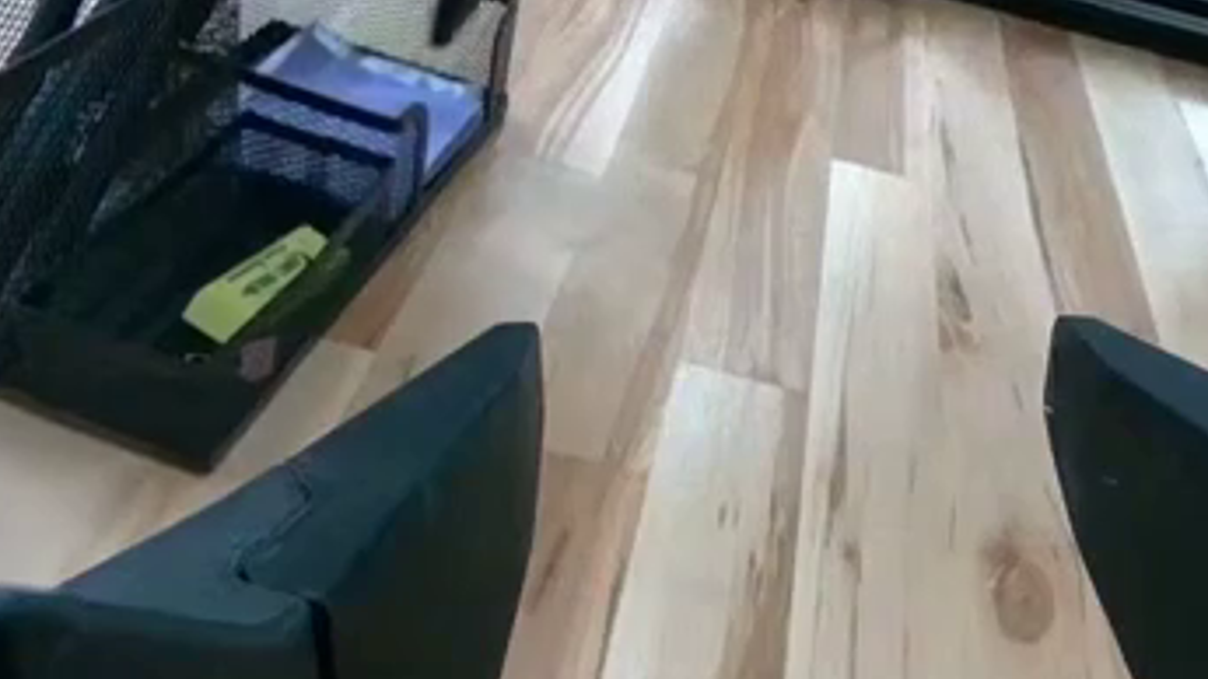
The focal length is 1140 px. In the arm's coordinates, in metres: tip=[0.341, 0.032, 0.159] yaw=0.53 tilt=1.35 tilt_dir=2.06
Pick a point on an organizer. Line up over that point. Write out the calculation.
Organizer: pixel (54, 183)
Spot straight below the gripper: below the image
Offset right in the image: about -0.157 m
Offset up in the image: about 0.157 m
Image right, in the arm's axes = (cos(yaw), sin(yaw)) = (cos(0.53), sin(0.53)) = (0.863, 0.506)
Image up, in the arm's axes = (-sin(yaw), cos(yaw)) = (-0.506, 0.863)
Move = offset right * image right + offset up * image up = -0.157 * (0.863, 0.506) + 0.157 * (-0.506, 0.863) = (-0.215, 0.056) m
New position = tip + move = (0.341, 0.032) + (-0.215, 0.056) = (0.126, 0.088) m
Distance to move = sqrt((-0.215)^2 + 0.056^2) = 0.222 m
Lined up already (within 0.02 m)? 0.222 >= 0.02, so no
